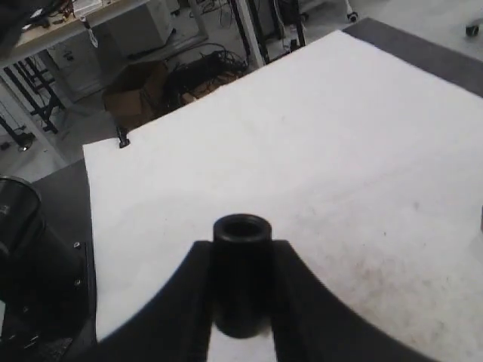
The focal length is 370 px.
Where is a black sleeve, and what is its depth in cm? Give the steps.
Position in the image: (241, 275)
Edge pixels: (243, 213), (243, 338)
Size in the image = 338 − 213 = 125 px
Real size ≈ 3.7 cm
Distance = focal length × real size ÷ size in the image = 370 × 3.7 ÷ 125 = 11.0 cm
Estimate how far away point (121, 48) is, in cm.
301.8
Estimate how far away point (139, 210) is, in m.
0.59
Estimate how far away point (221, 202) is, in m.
0.55
